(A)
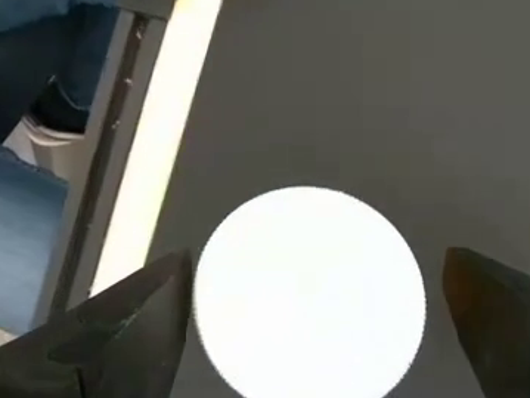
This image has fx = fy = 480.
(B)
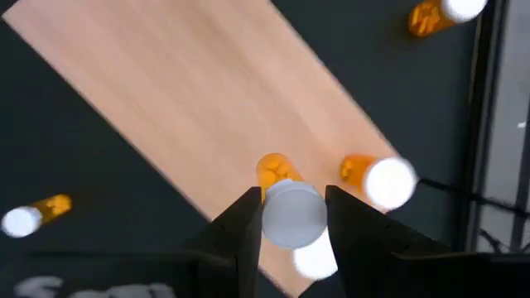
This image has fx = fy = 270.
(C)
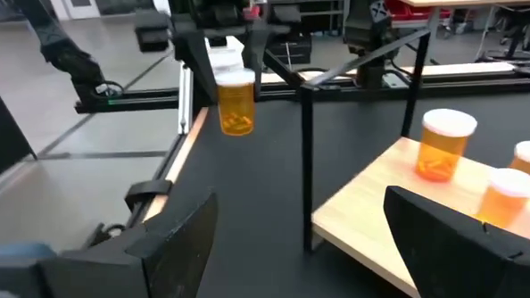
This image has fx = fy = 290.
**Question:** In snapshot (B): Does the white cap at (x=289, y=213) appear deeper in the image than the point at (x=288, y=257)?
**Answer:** No

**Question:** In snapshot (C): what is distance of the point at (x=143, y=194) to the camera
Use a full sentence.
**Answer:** The photo places the point at (x=143, y=194) at a depth of 39.3 centimeters.

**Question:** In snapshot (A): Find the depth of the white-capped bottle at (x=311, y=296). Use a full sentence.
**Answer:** The white-capped bottle at (x=311, y=296) sits 9.4 centimeters from the camera.

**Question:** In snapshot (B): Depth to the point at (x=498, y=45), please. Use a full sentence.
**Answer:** Along the camera's viewing axis, the point at (x=498, y=45) is 33.2 centimeters out.

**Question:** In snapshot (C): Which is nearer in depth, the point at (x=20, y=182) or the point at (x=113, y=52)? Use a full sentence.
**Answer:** Comparing the point at (x=20, y=182) and the point at (x=113, y=52), the smaller distance from the camera belongs to the point at (x=20, y=182).

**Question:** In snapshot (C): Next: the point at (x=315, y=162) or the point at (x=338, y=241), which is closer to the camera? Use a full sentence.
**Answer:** Of the two, the point at (x=315, y=162) and the point at (x=338, y=241), the one nearest the camera is the point at (x=338, y=241).

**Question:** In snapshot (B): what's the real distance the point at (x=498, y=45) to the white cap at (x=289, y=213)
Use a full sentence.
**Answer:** The 3D distance between the point at (x=498, y=45) and the white cap at (x=289, y=213) comes to 39.6 centimeters.

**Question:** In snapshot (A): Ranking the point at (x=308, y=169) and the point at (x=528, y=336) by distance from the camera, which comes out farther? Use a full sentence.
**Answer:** When the point at (x=308, y=169) and the point at (x=528, y=336) are compared by camera distance, the farther is the point at (x=308, y=169).

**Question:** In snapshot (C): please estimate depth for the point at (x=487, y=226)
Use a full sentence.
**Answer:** The point at (x=487, y=226) sits 7.0 centimeters from the camera.

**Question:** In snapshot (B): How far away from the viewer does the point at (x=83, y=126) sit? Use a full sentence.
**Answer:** In camera coordinates, the point at (x=83, y=126) has a depth of 30.0 centimeters.

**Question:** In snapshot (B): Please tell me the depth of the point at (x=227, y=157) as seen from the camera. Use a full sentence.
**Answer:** The distance between the lens and the point at (x=227, y=157) is 27.6 centimeters.

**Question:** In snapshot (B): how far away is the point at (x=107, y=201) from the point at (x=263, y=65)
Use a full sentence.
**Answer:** The Euclidean distance from the point at (x=263, y=65) to the point at (x=107, y=201) measures 23.7 centimeters.

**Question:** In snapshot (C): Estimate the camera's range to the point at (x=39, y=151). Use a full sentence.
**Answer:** Relative to the camera, the point at (x=39, y=151) sits at a depth of 237.6 centimeters.

